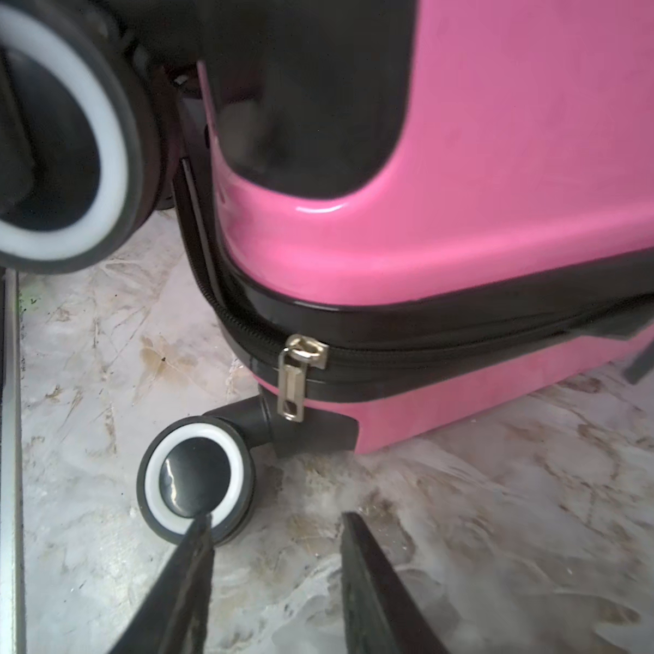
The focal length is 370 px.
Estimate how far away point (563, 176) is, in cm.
9.1
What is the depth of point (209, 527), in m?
0.090
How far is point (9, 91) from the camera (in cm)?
7.4
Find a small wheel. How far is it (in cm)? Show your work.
Pixel: (194, 468)
Edge pixels: (137, 477), (254, 482)
Size in the image = sqrt((254 - 137)^2 + (482 - 477)^2) = 117 px
Real size ≈ 5.5 cm
Distance = focal length * real size / size in the image = 370 * 5.5 / 117 = 17.4 cm
